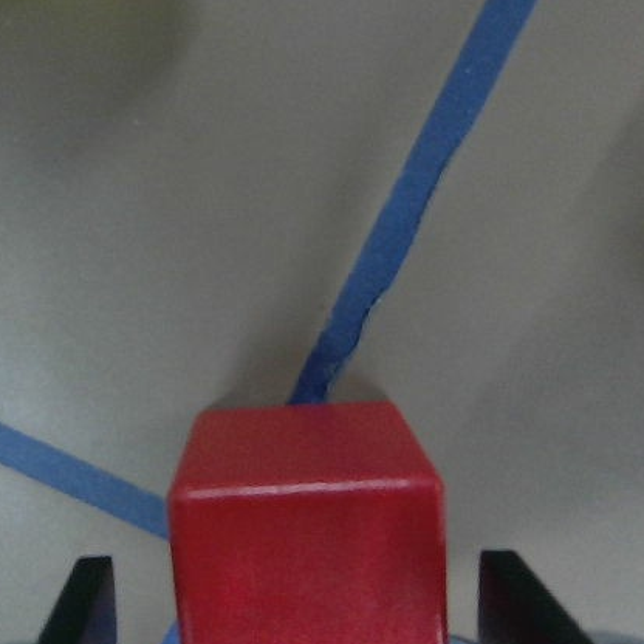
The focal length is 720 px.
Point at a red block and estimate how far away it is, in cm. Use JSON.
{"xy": [307, 506], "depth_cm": 12.6}
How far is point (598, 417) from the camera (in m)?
0.170
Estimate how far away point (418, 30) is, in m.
0.158
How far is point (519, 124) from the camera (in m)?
0.160
